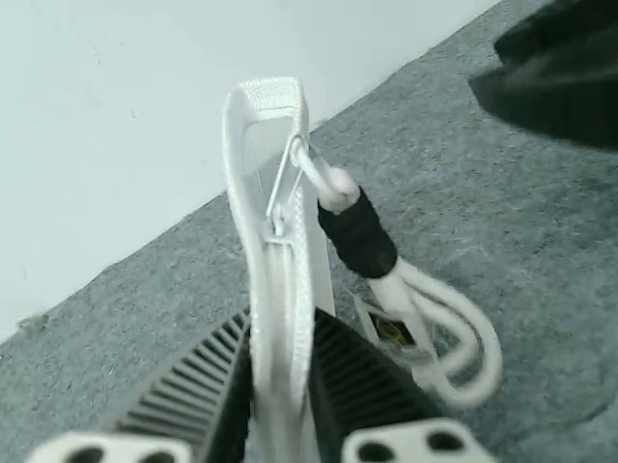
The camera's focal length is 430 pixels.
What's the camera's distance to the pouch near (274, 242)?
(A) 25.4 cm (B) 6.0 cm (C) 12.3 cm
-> (C)
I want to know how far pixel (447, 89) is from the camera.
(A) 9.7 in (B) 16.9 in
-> (B)
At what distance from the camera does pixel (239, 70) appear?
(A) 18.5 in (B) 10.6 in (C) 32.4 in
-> (A)
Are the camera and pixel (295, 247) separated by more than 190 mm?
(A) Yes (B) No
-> (B)
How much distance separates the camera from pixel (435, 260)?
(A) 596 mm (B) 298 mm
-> (B)
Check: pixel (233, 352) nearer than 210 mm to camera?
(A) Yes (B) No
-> (A)
